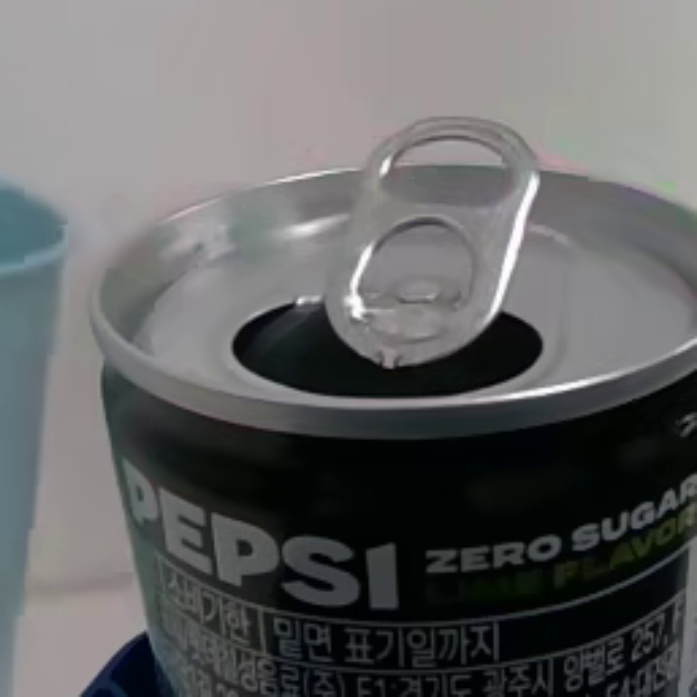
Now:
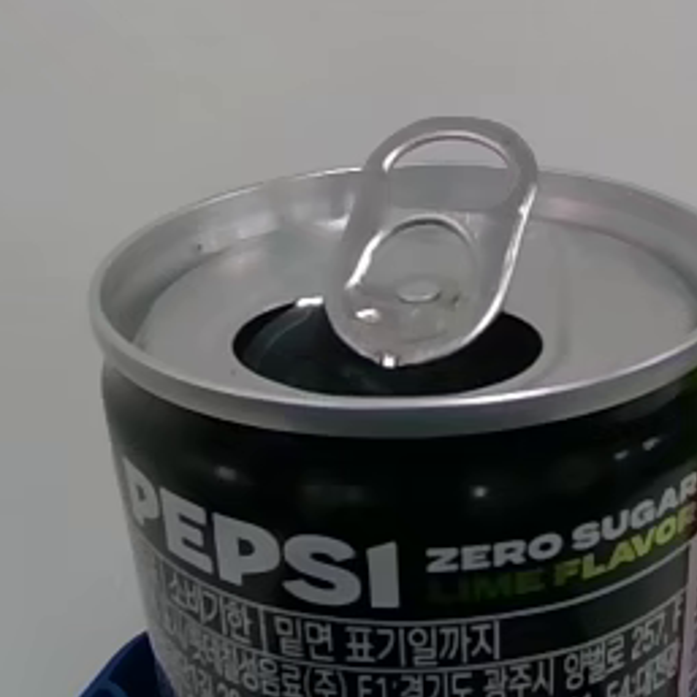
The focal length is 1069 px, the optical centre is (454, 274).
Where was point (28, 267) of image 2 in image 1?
out of view
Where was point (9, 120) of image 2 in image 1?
out of view
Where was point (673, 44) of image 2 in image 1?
out of view
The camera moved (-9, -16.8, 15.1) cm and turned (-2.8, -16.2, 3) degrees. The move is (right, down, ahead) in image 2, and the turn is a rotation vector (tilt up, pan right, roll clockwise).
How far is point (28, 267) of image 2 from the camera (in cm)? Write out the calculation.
Same point in image 1: out of view, so can't triangulate
Estimated depth ≈ 26.9 cm
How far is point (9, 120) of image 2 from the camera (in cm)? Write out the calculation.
Same point in image 1: out of view, so can't triangulate
Estimated depth ≈ 26.1 cm
